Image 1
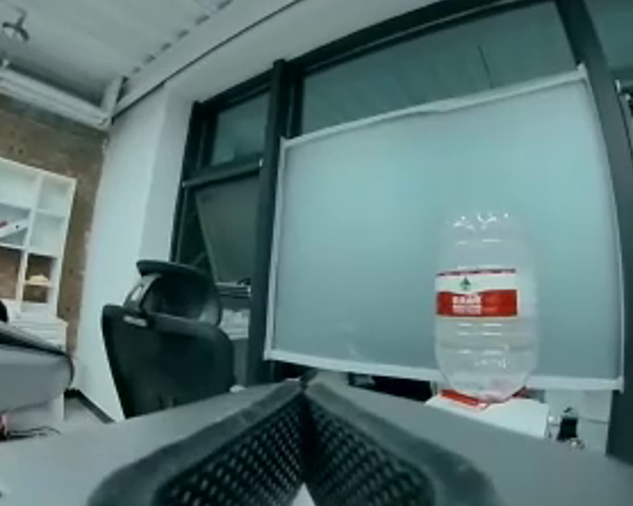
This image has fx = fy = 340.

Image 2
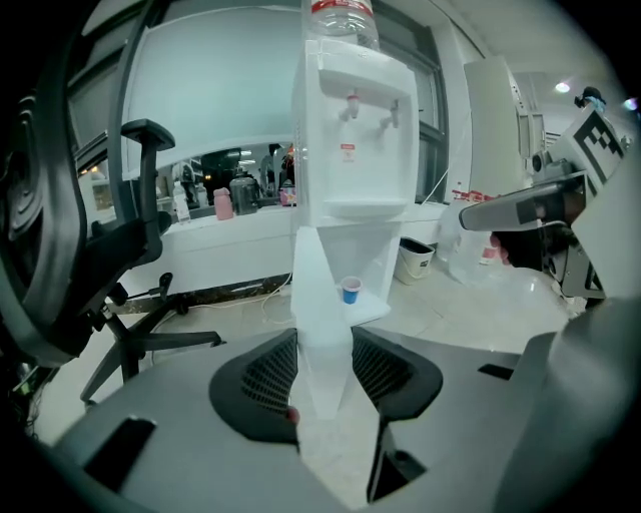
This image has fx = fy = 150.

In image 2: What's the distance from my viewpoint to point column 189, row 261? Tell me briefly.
Somewhere near 1.7 ft.

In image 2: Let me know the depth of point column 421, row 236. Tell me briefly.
Somewhere near 3.1 ft.

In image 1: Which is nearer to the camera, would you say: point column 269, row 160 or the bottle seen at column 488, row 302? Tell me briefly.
Looks like the bottle seen at column 488, row 302.

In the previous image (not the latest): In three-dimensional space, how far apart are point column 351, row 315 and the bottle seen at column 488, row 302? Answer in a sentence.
The distance is about 3.2 ft.

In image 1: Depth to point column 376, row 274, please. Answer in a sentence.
That's 5.2 ft.

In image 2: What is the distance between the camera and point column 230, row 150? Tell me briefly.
2.3 ft.

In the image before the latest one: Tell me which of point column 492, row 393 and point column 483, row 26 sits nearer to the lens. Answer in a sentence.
Point column 492, row 393 is in front.

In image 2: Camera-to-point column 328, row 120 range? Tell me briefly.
Approximately 0.9 ft.

